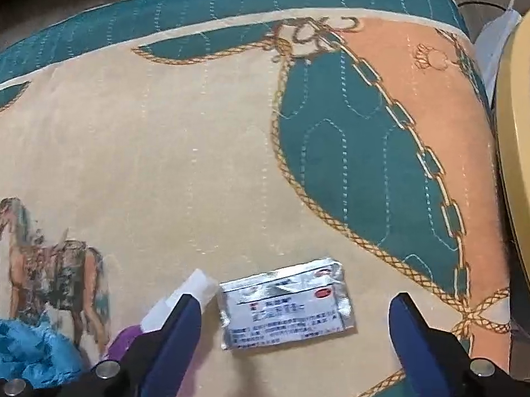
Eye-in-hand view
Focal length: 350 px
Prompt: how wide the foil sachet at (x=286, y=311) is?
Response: It measures about 3.2 cm.

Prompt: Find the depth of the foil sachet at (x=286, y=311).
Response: That's 13.7 cm.

